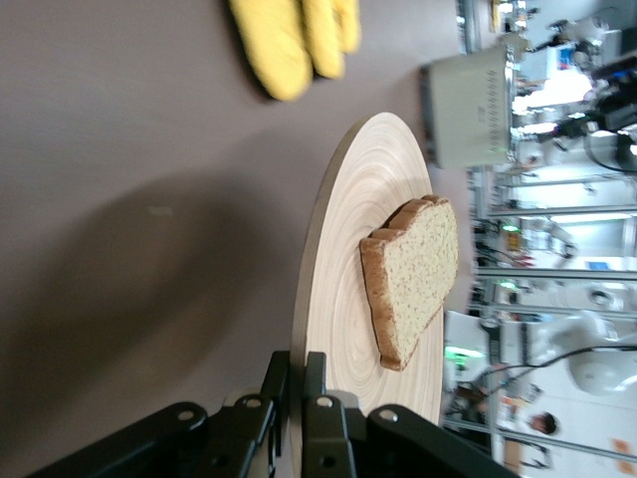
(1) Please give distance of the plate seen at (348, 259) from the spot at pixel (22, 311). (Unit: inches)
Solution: That's roughly 6.8 inches.
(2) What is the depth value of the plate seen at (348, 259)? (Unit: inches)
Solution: About 9.7 inches from the camera.
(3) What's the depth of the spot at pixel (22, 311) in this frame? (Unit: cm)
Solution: Estimated at 17.7 centimeters.
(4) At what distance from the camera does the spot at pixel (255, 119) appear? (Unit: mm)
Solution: 331 millimeters, roughly.
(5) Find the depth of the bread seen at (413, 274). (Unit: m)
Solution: 0.305 meters from the camera.
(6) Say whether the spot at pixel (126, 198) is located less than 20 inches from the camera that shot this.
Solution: Yes.
